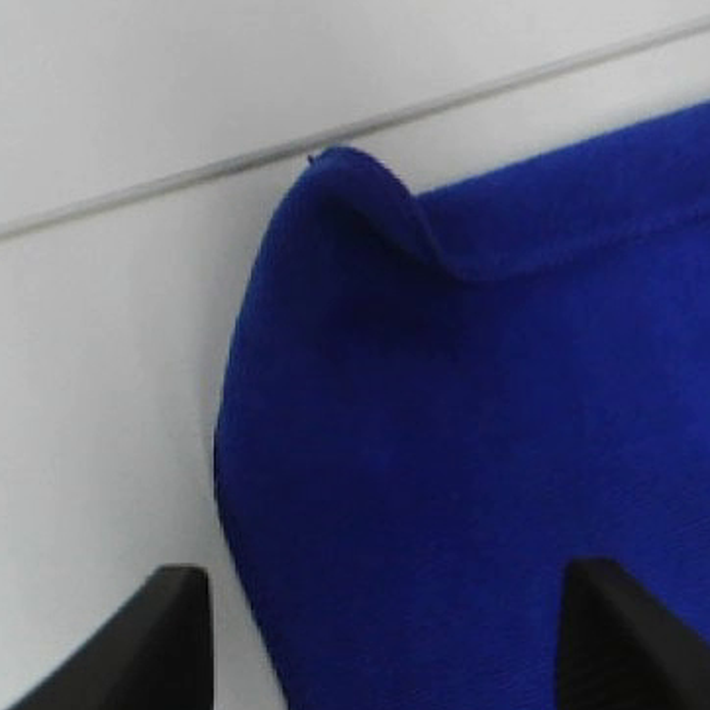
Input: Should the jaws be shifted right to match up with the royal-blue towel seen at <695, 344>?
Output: yes
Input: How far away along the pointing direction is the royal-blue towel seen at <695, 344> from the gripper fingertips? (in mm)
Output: 128
